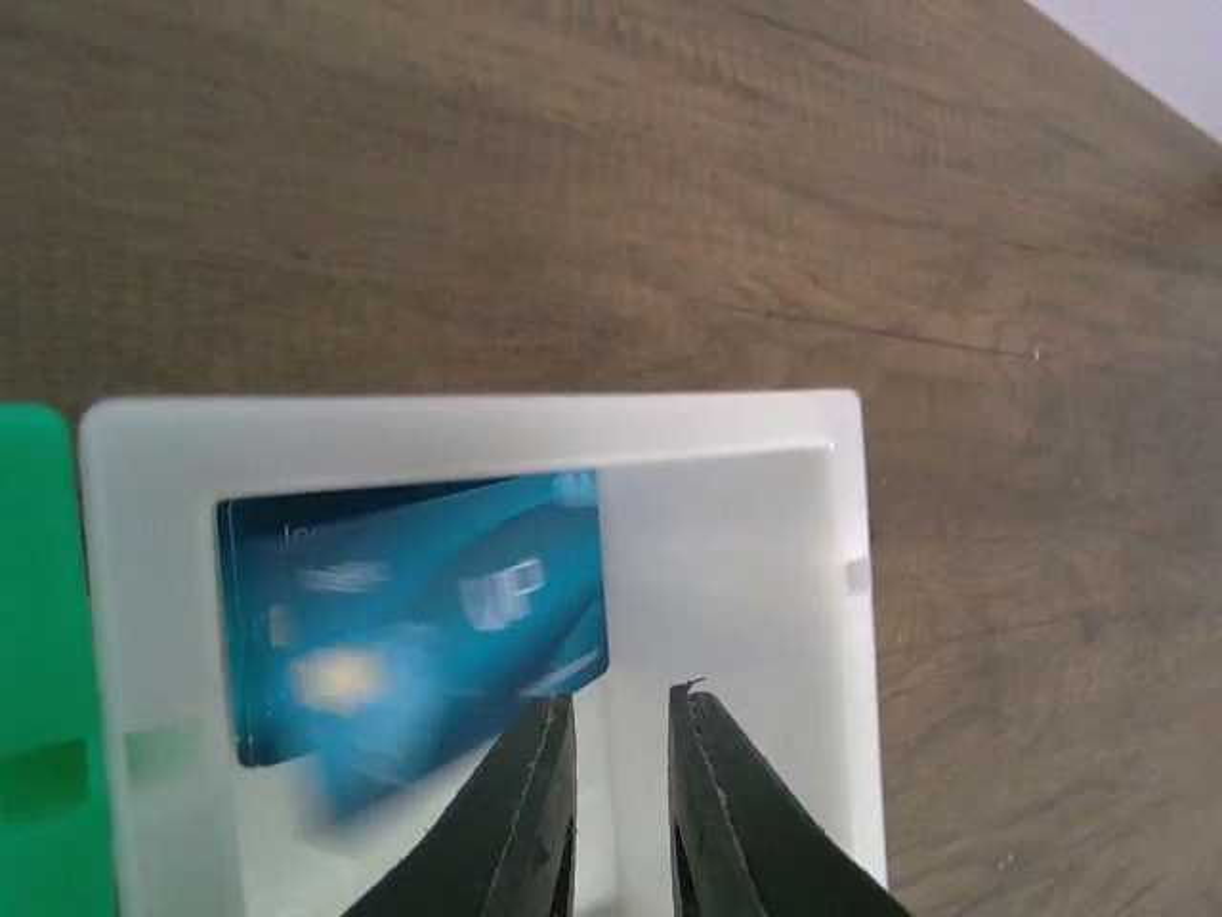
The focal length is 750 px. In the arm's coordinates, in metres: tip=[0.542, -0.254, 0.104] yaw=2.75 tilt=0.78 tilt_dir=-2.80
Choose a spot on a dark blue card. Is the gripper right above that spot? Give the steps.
Dark blue card: pixel (411, 640)
Going straight down, the gripper lands at: (403, 648)
Offset right in the image ≈ 0.001 m
Offset up in the image ≈ 0.002 m
Image right, in the arm's axes = (cos(yaw), sin(yaw)) = (cos(2.75), sin(2.75)) = (-0.924, 0.382)
Image up, in the arm's axes = (-sin(yaw), cos(yaw)) = (-0.382, -0.924)
Move = offset right × image right + offset up × image up = 0.001 × (-0.924, 0.382) + 0.002 × (-0.382, -0.924) = (-0.002, -0.001) m
New position = tip + move = (0.542, -0.254) + (-0.002, -0.001) = (0.540, -0.255) m
Distance to move = √((-0.002)² + (-0.001)²) = 0.002 m
Lined up (within 0.02 m)? 0.002 < 0.02, so yes
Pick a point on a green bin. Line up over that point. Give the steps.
Green bin: pixel (37, 669)
Going straight down, the gripper lands at: (403, 648)
Offset right in the image ≈ -0.060 m
Offset up in the image ≈ 0.015 m, after correcting for the viewing angle (in raw pixels, the point is below the landing spot)
Image right, in the arm's axes = (cos(yaw), sin(yaw)) = (cos(2.75), sin(2.75)) = (-0.924, 0.382)
Image up, in the arm's axes = (-sin(yaw), cos(yaw)) = (-0.382, -0.924)
Move = offset right × image right + offset up × image up = -0.060 × (-0.924, 0.382) + 0.015 × (-0.382, -0.924) = (0.050, -0.037) m
New position = tip + move = (0.542, -0.254) + (0.050, -0.037) = (0.592, -0.291) m
Distance to move = √(0.050² + (-0.037)²) = 0.062 m
Lined up before the move (within 0.02 m)? 0.062 ≥ 0.02, so no
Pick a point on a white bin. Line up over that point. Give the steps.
White bin: pixel (478, 432)
Going straight down, the gripper lands at: (403, 648)
Offset right in the image ≈ -0.015 m, after correcting for the viewing angle (in raw pixels, the point is right of the landing spot)
Offset up in the image ≈ 0.039 m
Image right, in the arm's axes = (cos(yaw), sin(yaw)) = (cos(2.75), sin(2.75)) = (-0.924, 0.382)
Image up, in the arm's axes = (-sin(yaw), cos(yaw)) = (-0.382, -0.924)
Move = offset right × image right + offset up × image up = -0.015 × (-0.924, 0.382) + 0.039 × (-0.382, -0.924) = (-0.001, -0.042) m
New position = tip + move = (0.542, -0.254) + (-0.001, -0.042) = (0.541, -0.296) m
Distance to move = √((-0.001)² + (-0.042)²) = 0.042 m
Lined up before the move (within 0.02 m)? 0.042 ≥ 0.02, so no
